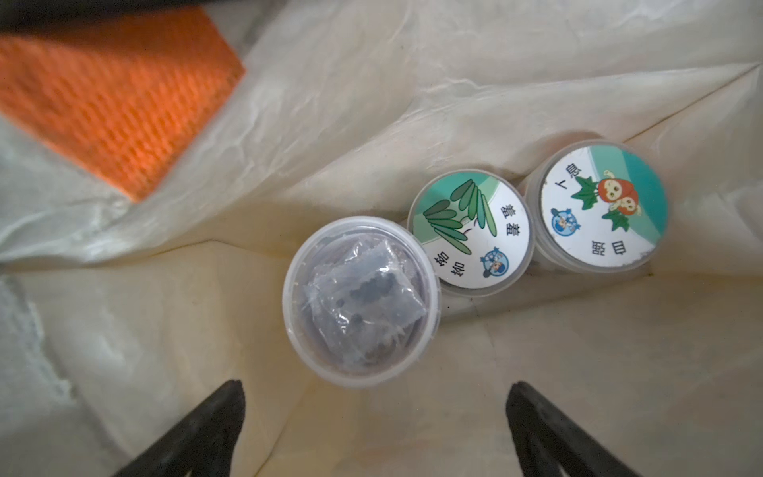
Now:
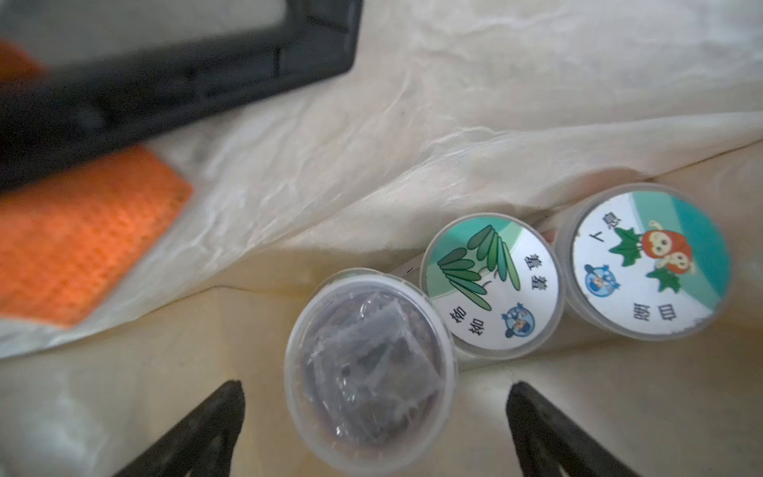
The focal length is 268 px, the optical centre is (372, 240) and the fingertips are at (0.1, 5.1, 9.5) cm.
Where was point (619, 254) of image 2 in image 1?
[580, 199]
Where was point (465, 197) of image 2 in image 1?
[448, 159]
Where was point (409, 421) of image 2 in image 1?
[397, 345]
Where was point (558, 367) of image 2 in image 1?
[526, 315]
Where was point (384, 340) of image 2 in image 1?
[375, 275]
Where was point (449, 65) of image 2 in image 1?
[443, 2]
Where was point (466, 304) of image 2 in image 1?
[449, 250]
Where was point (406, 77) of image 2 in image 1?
[408, 7]
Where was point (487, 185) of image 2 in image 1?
[469, 146]
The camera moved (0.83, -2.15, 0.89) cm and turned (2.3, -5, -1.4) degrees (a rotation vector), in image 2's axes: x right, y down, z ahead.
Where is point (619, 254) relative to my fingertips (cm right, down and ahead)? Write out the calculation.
Match in image 1: (580, 199)
Lens distortion: small, but non-square pixels can throw off triangulation
Depth ≈ 15.5 cm
Right of the camera = (x - centre x) × depth / focal length = (619 - 372) × 15.5 / 268 = 14.3 cm
Down from the camera = (y - centre y) × depth / focal length = (254 - 240) × 15.5 / 268 = 0.8 cm
From the fingertips = (right, down, depth) - fingertips = (14.3, 0.8, 15.5) - (0.1, 5.1, 9.5) = (14.2, -4.3, 6.0) cm
If I closed now, would that point be between the fingertips? no
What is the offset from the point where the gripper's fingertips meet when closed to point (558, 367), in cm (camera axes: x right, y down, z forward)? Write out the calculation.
Match in image 1: (526, 315)
Lens distortion: small, but non-square pixels can throw off triangulation
Depth ≈ 20.1 cm
Right of the camera ≈ 14.0 cm
Down from the camera ≈ 8.9 cm
From the fingertips = (right, down, depth) - fingertips = (14.0, 8.9, 20.1) - (0.1, 5.1, 9.5) = (13.9, 3.8, 10.6) cm
If I closed now, would that point be between the fingertips? no
